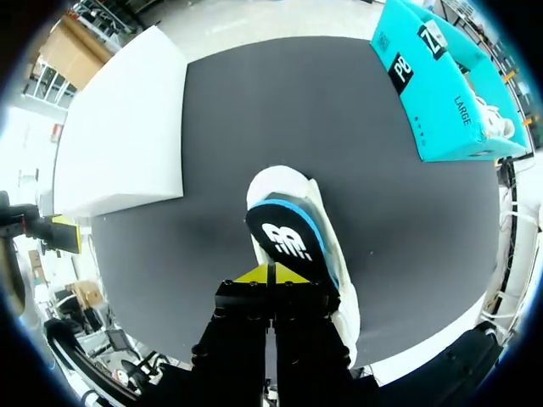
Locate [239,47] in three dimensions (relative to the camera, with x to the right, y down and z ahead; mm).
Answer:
(-70, -323, 272)

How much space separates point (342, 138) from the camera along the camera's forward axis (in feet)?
0.80

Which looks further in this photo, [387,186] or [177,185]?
[177,185]

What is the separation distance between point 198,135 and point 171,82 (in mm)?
122

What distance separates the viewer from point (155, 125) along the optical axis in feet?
0.67

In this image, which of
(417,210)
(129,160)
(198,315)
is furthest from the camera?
(198,315)

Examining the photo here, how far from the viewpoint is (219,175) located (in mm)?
266

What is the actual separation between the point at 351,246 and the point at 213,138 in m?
0.27

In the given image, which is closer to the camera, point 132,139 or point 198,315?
point 132,139

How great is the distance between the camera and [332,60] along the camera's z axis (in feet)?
0.81

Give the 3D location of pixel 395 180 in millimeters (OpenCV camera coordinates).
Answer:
(191, -31, 231)

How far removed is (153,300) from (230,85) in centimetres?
46.4

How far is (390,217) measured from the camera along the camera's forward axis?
0.756 ft

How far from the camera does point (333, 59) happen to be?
9.73 inches

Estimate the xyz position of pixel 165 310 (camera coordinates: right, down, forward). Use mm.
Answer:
(-226, 234, 276)

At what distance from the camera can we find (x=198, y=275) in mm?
266

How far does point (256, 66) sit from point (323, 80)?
125 mm

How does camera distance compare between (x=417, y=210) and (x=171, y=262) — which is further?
(x=171, y=262)

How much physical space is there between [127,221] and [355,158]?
0.45 metres

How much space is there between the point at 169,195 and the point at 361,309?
0.35 metres

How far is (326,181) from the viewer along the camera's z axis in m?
0.24

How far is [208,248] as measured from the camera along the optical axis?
26.5 centimetres

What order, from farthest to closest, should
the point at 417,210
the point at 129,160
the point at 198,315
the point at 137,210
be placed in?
the point at 137,210, the point at 198,315, the point at 417,210, the point at 129,160
